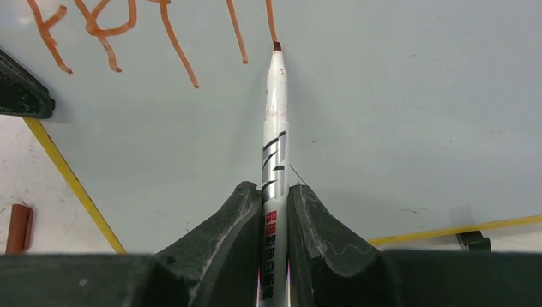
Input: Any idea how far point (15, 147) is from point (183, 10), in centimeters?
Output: 27.4cm
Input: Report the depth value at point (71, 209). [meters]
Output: 0.300m
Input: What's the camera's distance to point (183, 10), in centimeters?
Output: 14.4cm
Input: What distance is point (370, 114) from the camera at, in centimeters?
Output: 17.8cm
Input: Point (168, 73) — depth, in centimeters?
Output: 16.0cm
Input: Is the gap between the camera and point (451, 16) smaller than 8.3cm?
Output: No
